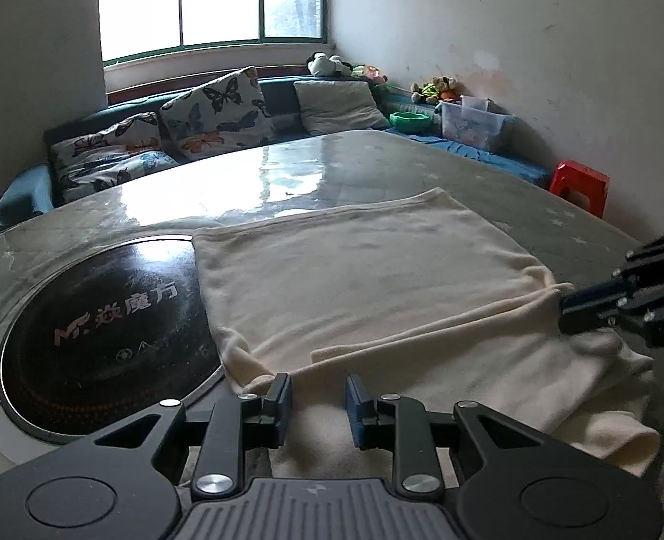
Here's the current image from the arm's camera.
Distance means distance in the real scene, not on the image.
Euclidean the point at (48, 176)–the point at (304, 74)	2.0 meters
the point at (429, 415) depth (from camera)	0.1 meters
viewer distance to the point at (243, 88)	1.8 meters
